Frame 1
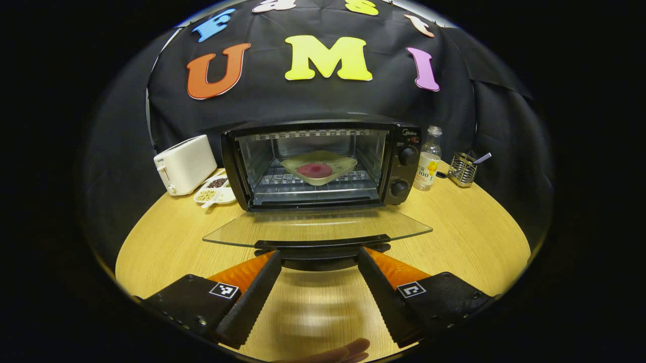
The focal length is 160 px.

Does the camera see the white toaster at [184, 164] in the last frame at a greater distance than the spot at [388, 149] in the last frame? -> yes
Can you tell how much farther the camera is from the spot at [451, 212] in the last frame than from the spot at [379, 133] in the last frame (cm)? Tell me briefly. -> Just about 5.3 cm.
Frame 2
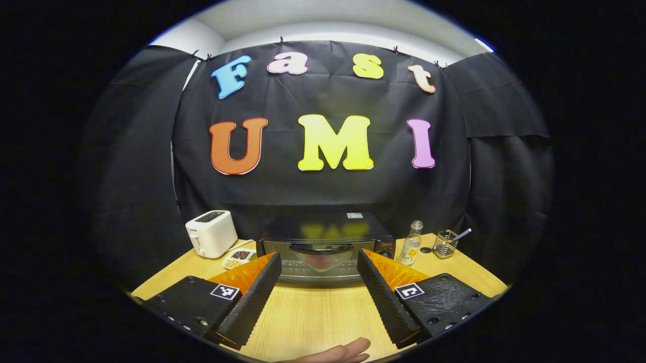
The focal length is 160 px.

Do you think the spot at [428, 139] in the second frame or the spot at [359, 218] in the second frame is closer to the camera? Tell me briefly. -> It's the spot at [359, 218] in the second frame.
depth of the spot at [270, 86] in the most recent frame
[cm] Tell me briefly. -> Roughly 63.9 cm from the viewpoint.
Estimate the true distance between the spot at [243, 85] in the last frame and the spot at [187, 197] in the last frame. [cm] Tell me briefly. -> Straight line: 73.4 cm.
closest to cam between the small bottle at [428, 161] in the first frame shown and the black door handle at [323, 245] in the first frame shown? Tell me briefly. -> I'd say the black door handle.
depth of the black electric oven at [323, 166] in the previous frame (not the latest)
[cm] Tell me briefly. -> It's 35.4 cm away.
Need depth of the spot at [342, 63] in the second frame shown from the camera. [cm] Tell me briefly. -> 64.3 cm from the camera.
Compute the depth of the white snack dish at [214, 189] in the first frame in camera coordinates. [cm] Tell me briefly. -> About 37.1 cm.
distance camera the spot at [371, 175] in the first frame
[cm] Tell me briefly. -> I'd say 31.3 cm.
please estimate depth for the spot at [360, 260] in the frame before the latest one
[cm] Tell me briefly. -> That's 13.2 cm.
